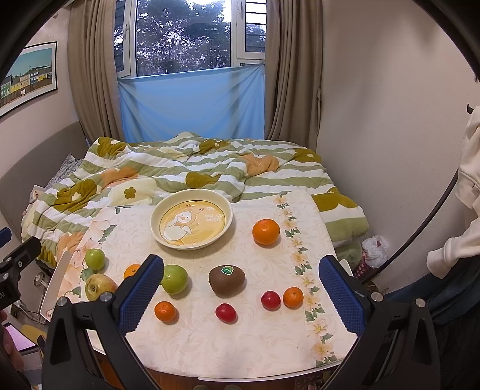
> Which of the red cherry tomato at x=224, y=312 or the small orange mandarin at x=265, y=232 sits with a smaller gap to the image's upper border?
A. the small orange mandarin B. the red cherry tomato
A
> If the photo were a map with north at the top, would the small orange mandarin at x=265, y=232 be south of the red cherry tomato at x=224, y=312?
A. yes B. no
B
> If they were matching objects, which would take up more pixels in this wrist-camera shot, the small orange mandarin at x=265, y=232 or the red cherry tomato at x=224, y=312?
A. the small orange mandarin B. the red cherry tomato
B
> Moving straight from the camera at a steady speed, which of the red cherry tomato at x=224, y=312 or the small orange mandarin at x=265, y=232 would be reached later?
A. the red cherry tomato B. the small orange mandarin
B
